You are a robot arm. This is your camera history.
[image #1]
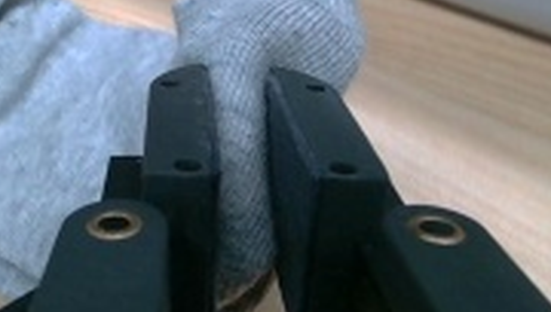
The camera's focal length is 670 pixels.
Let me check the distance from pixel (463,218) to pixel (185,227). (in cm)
around 3.0 cm
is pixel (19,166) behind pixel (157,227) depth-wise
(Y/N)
Y
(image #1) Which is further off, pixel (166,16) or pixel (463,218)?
pixel (166,16)
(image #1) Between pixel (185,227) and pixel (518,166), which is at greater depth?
pixel (518,166)
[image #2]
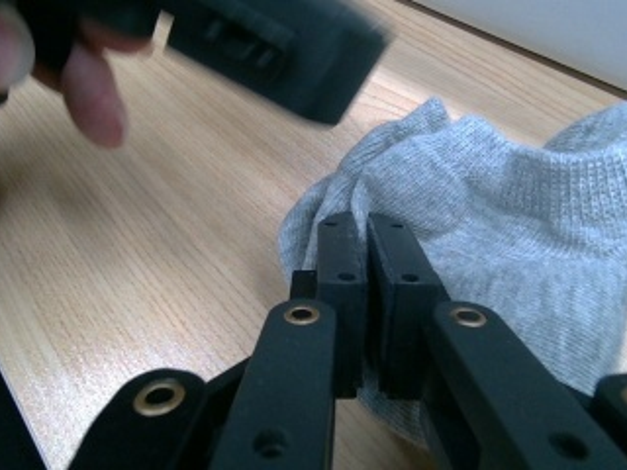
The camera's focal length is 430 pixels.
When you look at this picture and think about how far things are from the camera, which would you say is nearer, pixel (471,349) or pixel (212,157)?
pixel (471,349)
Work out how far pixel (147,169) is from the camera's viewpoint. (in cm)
around 15.3 cm
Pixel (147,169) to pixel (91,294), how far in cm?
around 4.9 cm
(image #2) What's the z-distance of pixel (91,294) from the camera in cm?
around 12.7 cm
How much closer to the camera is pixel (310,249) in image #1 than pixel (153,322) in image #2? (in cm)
4.2 cm
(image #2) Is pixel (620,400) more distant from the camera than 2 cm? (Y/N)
Y
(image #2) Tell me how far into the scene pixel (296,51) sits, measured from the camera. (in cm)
around 8.3 cm
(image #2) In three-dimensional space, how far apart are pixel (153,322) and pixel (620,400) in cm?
around 10.7 cm
